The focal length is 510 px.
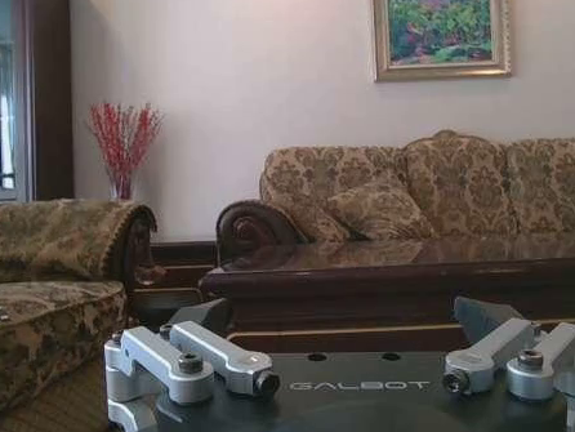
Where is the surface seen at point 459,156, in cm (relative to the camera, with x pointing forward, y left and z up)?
(260.9, -90.6, 31.1)

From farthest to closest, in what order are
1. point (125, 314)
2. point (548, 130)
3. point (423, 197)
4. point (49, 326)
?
point (548, 130)
point (423, 197)
point (125, 314)
point (49, 326)

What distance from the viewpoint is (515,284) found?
2.665 feet

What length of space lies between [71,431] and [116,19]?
2.522m

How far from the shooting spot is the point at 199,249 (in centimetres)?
213.7

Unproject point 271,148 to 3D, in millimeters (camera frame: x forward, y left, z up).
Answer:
(2968, 88, 393)

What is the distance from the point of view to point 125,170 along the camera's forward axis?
112.28 inches

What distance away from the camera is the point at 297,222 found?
213.2cm

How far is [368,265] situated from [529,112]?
97.64 inches

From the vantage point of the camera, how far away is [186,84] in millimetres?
3009

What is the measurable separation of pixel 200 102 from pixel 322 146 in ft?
2.516

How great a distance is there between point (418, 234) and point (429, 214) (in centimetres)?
26.6

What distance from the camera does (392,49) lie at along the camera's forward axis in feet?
9.542

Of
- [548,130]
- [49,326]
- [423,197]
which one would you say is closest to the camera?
[49,326]

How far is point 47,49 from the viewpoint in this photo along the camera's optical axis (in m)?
2.778

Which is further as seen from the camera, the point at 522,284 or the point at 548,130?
the point at 548,130

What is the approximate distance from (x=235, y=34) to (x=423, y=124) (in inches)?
48.52

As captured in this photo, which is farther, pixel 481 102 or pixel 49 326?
pixel 481 102

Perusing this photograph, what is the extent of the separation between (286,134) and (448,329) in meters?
2.246

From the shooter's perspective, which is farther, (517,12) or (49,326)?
(517,12)

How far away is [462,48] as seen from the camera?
113.26 inches

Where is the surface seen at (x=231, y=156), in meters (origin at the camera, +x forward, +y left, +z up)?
(2.985, 0.321, 0.348)

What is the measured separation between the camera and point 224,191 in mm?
2986
